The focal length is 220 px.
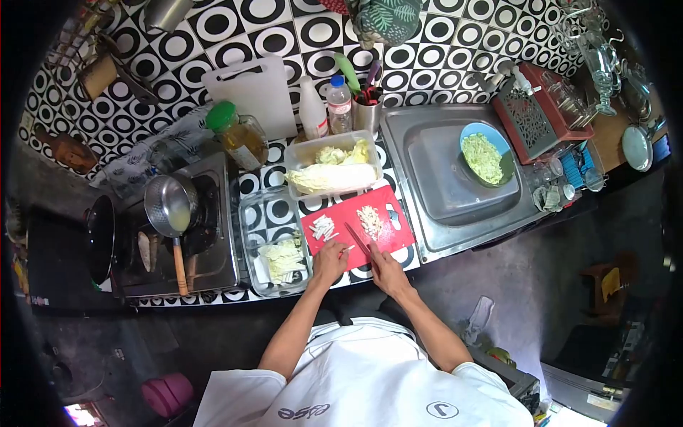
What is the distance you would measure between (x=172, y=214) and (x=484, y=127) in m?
0.99

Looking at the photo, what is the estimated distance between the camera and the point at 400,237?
59.4 cm

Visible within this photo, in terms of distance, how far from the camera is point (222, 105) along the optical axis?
0.42 m

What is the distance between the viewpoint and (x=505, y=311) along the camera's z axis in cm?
122.7

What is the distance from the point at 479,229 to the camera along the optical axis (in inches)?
22.93

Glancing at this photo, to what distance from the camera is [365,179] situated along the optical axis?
56.6cm

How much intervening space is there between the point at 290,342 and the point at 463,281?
1355mm

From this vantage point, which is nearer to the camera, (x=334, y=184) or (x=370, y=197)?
(x=334, y=184)

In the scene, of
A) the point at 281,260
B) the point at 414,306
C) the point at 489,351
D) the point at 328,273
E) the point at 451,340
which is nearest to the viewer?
the point at 451,340

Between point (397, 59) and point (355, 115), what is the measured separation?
206mm

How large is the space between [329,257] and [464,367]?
389mm

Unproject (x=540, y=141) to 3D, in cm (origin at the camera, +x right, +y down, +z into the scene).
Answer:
(69.8, -25.9, 50.2)

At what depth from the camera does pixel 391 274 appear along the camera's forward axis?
478 millimetres

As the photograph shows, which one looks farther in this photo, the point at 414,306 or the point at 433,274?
the point at 433,274

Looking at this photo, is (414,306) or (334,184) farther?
(334,184)

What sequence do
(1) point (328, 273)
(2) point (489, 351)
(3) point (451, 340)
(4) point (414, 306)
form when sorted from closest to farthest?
1. (3) point (451, 340)
2. (4) point (414, 306)
3. (1) point (328, 273)
4. (2) point (489, 351)

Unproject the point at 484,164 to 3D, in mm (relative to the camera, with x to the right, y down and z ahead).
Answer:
(428, -150, 550)

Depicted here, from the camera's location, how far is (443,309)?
1312mm

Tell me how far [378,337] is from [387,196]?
0.38 meters

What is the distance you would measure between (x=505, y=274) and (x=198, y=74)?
2.04m

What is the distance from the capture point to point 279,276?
1.828 ft

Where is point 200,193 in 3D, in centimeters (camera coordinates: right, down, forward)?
(-40.8, -6.1, 53.4)

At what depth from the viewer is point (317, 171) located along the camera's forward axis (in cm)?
50.4
